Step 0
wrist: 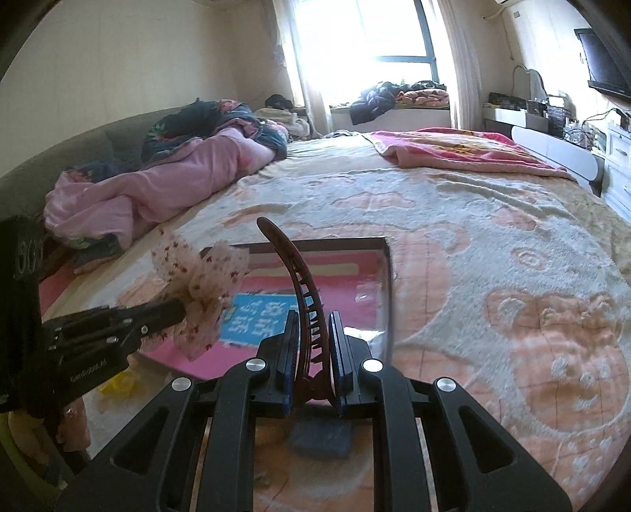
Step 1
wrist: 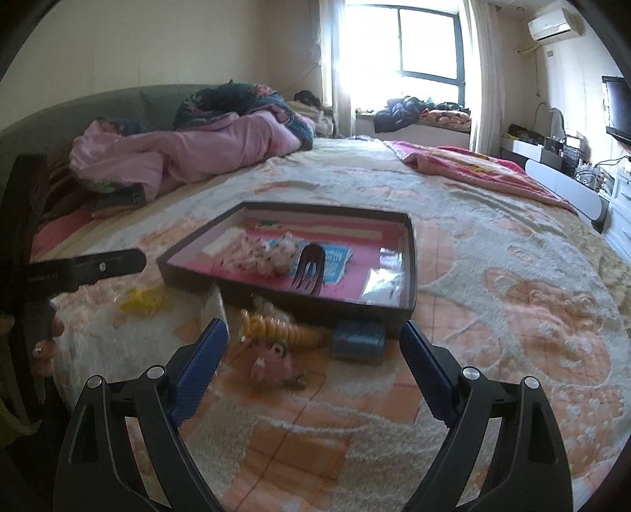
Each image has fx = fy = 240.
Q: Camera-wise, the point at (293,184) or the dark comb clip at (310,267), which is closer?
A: The dark comb clip at (310,267)
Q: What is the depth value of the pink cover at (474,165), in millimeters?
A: 854 millimetres
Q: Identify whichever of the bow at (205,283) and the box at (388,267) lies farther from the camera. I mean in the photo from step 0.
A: The box
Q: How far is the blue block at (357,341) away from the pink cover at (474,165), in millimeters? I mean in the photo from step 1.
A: 1080 millimetres
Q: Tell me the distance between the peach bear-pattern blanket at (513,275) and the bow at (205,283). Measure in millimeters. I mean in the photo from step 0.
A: 346 millimetres
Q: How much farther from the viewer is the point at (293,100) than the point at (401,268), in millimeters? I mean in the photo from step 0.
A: 1985 millimetres
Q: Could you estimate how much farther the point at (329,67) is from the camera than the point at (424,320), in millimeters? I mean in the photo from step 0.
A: 2111 millimetres
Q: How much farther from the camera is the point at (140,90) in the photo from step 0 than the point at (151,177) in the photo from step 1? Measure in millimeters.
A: 543 millimetres
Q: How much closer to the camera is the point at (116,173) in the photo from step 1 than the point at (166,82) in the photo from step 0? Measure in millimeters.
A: 831 millimetres
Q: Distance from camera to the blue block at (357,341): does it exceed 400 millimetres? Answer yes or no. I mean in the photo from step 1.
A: No
